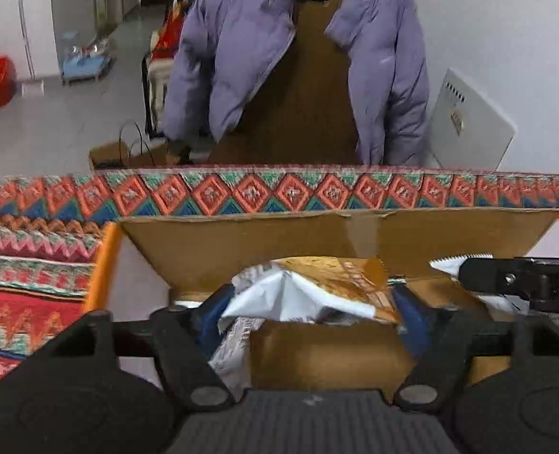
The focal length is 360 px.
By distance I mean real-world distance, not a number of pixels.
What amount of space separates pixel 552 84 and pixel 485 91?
0.284 m

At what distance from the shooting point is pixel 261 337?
216 millimetres

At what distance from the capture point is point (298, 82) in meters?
0.858

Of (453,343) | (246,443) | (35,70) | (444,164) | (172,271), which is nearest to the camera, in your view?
(246,443)

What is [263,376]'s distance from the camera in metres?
0.198

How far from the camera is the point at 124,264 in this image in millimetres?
179

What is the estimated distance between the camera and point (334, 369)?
20.5 cm

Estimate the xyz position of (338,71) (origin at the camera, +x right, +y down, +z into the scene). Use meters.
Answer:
(0.143, -0.387, 0.826)

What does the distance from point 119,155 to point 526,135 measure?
124.6 cm

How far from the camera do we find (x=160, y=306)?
209 mm

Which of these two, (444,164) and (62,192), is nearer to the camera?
(62,192)

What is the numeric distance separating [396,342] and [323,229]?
0.090m

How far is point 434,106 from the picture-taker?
3.979 feet

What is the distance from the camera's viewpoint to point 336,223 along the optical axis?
21.0cm

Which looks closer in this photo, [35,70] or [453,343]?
[453,343]

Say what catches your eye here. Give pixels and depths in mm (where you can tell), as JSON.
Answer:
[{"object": "patterned tablecloth", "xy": [6, 267]}, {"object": "crumpled orange-and-white snack packet", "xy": [318, 289], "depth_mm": 131}, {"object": "open box", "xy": [241, 238], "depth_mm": 208}]

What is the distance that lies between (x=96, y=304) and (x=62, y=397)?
0.101 metres

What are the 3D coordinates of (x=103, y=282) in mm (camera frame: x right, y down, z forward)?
(-85, 27, 156)
